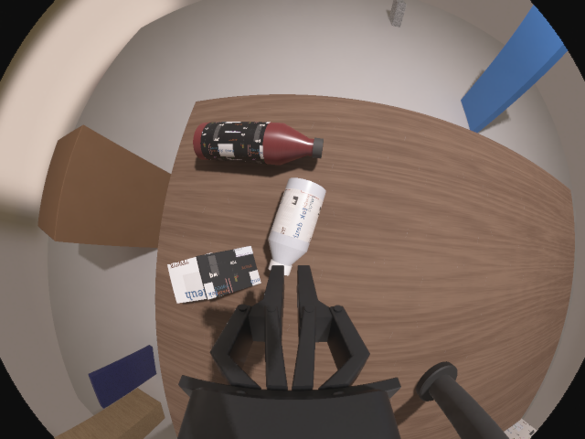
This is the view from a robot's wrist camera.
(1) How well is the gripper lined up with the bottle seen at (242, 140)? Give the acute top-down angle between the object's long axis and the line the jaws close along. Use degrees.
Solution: 9
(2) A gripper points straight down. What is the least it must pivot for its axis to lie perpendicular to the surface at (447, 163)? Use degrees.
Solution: 0
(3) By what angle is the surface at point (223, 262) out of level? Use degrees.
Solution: 49
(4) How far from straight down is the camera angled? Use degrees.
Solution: 10
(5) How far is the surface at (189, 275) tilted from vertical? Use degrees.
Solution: 90
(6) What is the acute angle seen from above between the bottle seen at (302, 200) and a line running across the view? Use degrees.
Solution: 71
